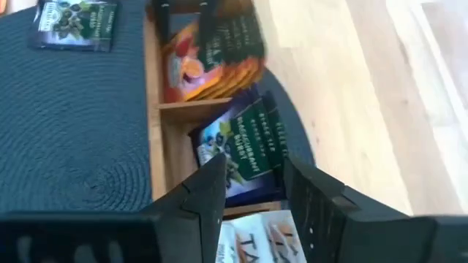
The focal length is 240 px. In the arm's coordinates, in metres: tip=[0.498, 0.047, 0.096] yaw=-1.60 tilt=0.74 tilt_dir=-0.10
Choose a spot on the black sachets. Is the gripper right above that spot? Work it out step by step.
Black sachets: at (241, 147)
Going straight down, the gripper lands at: (247, 184)
Gap right in the image ≈ -0.004 m
Gap up in the image ≈ 0.024 m
Image right, in the arm's axes = (cos(yaw), sin(yaw)) = (cos(-1.60), sin(-1.60)) = (-0.029, -1.000)
Image up, in the arm's axes = (-sin(yaw), cos(yaw)) = (1.000, -0.029)
Move = gap right × image right + gap up × image up = -0.004 × (-0.029, -1.000) + 0.024 × (1.000, -0.029) = (0.024, 0.003) m
New position = tip + move = (0.498, 0.047) + (0.024, 0.003) = (0.522, 0.050) m
Distance to move = √(0.024² + 0.003²) = 0.024 m
Lined up (within 0.02 m)? 0.024 ≥ 0.02, so no
